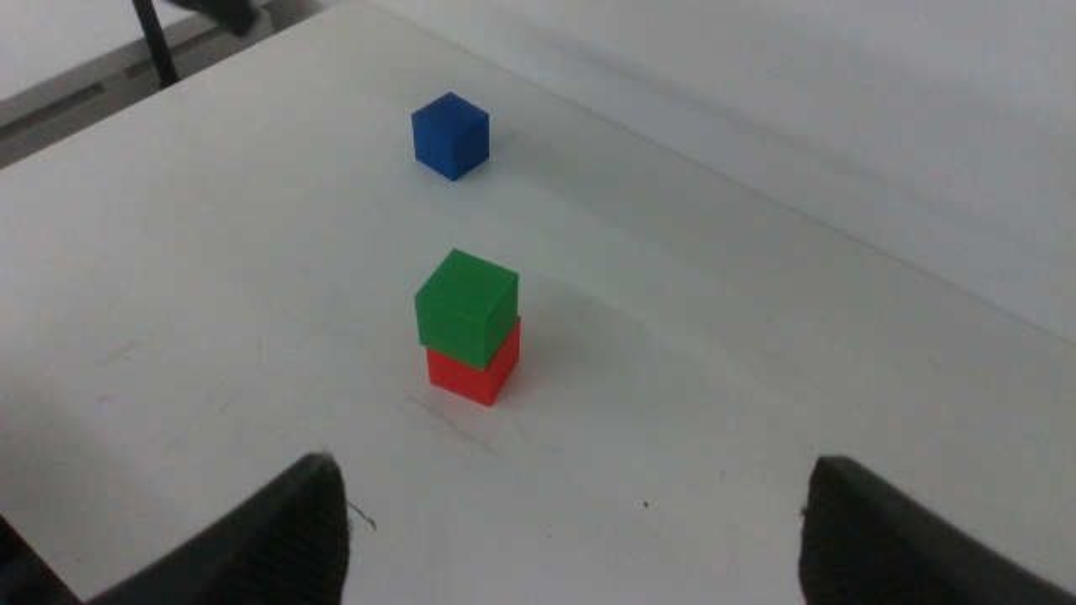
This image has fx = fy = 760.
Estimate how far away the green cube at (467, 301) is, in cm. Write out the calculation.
Physical size ≈ 6.8 cm
Opposite edges: (446, 353), (484, 261)
Size in the image = sqrt((484 - 446)^2 + (353 - 261)^2) = 100 px
Depth = focal length * physical size / size in the image = 760 * 6.8 / 100 = 51.7 cm
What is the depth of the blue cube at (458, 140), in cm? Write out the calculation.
Physical size ≈ 8.0 cm
Opposite edges: (414, 112), (487, 158)
Size in the image = sqrt((487 - 414)^2 + (158 - 112)^2) = 86 px
Depth = focal length * physical size / size in the image = 760 * 8.0 / 86 = 70.7 cm
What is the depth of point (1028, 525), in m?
0.523
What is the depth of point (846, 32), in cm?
59.2
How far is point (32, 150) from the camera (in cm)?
79.6
